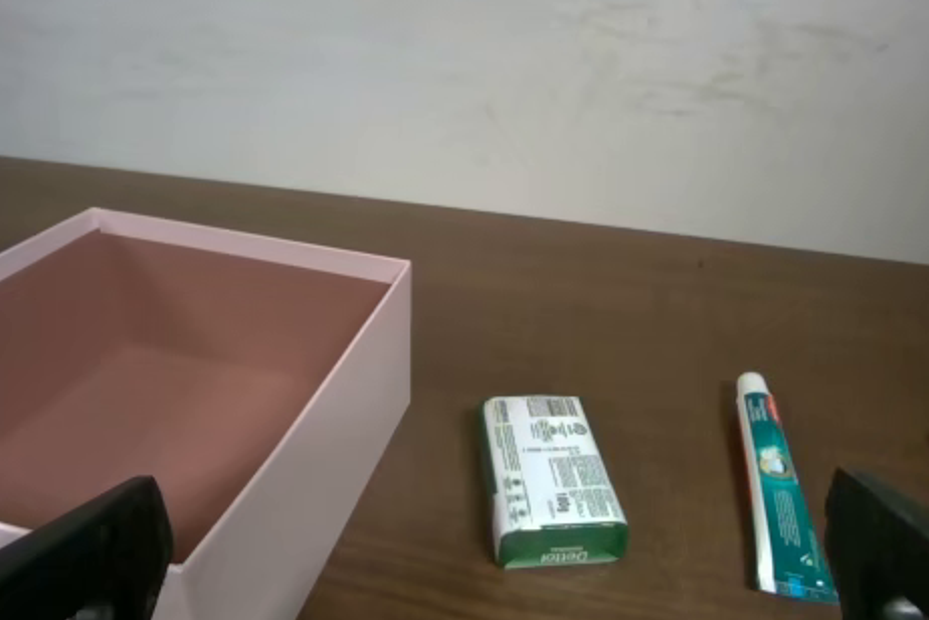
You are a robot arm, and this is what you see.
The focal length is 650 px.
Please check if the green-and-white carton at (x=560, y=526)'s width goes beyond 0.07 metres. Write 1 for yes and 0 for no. 0
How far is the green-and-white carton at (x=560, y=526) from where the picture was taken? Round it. 0.27 metres.
